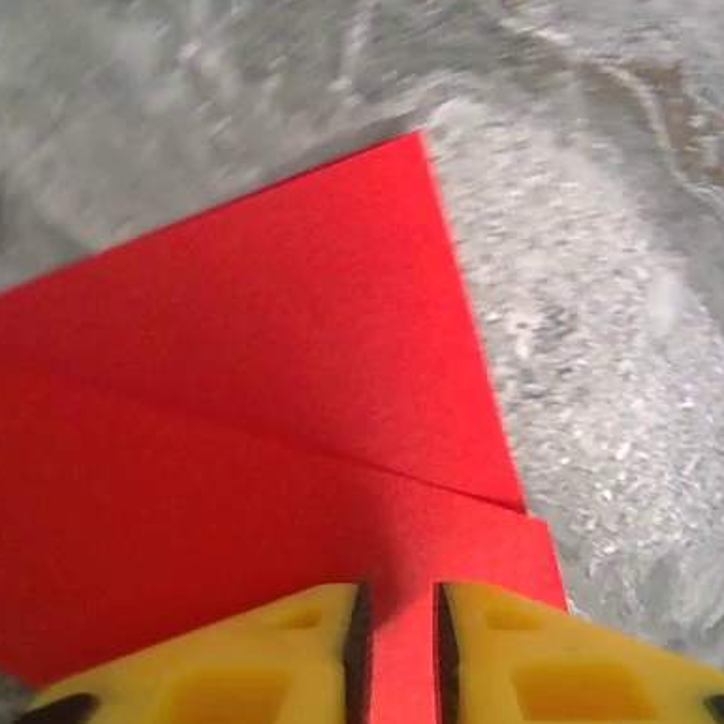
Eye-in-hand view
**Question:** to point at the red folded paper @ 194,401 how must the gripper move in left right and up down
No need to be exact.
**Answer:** Move the gripper 2cm to the left and 3cm up.

